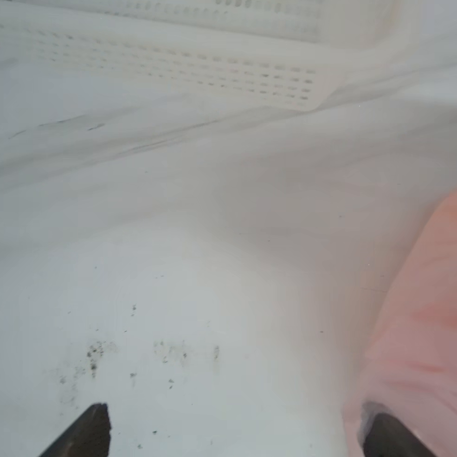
**Question:** lateral delta fingertips to the white perforated basket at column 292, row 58
(in centimeters) Reply in plain English.
**Answer:** It's 3.2 centimeters to the right.

**Question:** As the gripper's camera sees it, which way, up or down, to aim at the white perforated basket? Reply in plain English.
**Answer:** Up.

**Question:** Determine if the end effector, advanced 8.4 centimeters along its pointing direction, would still be short of the white perforated basket.
**Answer:** Yes

